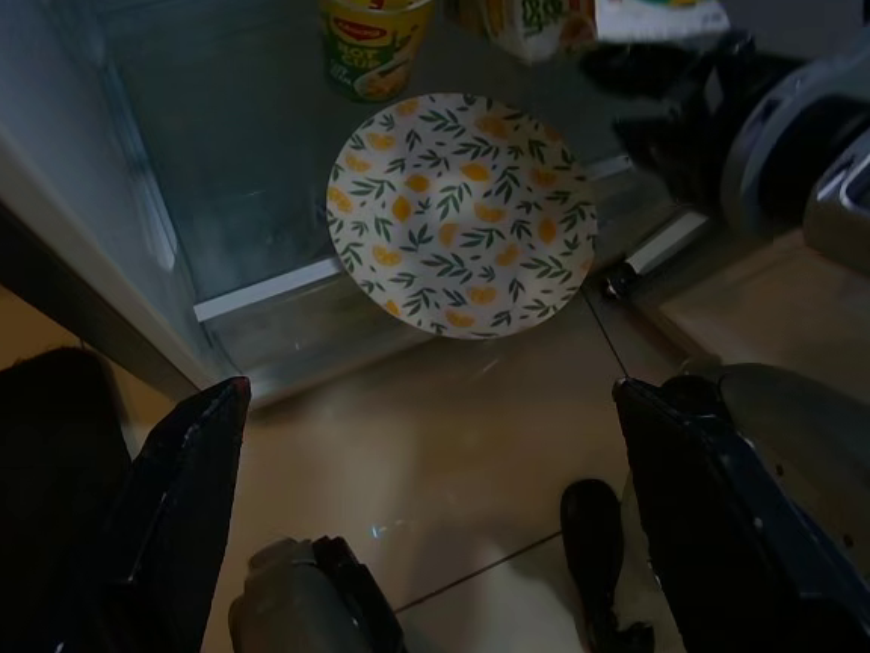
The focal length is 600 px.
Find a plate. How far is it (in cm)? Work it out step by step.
Location: (462, 213)
Opposite edges: (335, 166), (590, 268)
Size in pixels = √((590 - 335)² + (268 - 166)²) = 275 px
Real size ≈ 14.9 cm
Distance = focal length · real size / size in pixels = 600 · 14.9 / 275 = 32.5 cm
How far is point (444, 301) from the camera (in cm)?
31.4
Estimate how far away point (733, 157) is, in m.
0.222
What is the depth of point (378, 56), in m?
0.306
